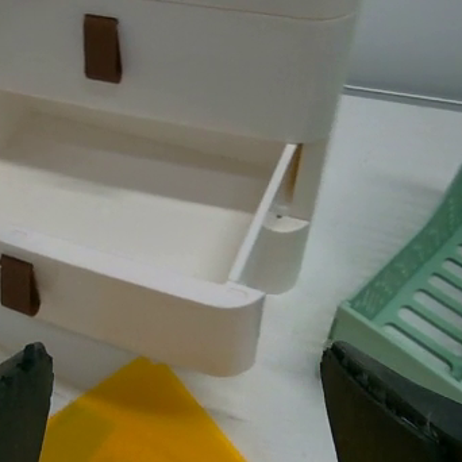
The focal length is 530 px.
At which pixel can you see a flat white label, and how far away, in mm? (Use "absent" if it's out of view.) absent
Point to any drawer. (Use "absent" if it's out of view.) (106,193)
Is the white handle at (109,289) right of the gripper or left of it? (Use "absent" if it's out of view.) absent
